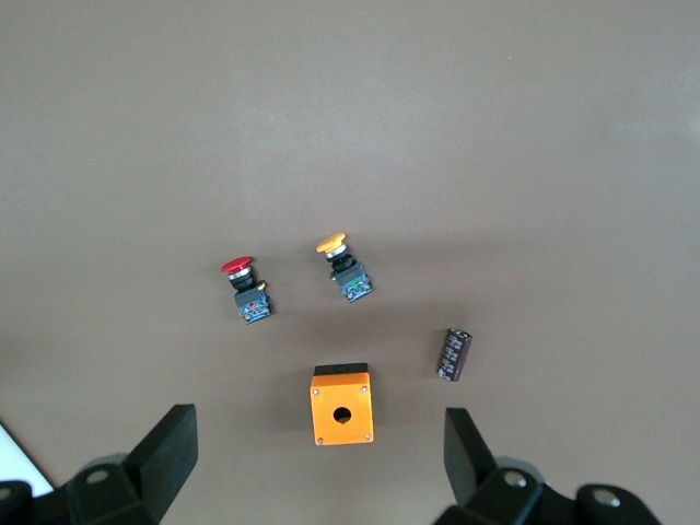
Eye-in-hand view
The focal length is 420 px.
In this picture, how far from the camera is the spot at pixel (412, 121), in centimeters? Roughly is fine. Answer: 51 centimeters
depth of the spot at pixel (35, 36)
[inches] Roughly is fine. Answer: 19 inches
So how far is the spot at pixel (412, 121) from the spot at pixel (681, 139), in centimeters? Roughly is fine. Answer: 33 centimeters
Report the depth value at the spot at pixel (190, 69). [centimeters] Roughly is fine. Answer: 50 centimeters
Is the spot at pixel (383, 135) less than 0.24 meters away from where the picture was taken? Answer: No
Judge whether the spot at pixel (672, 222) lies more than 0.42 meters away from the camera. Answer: Yes
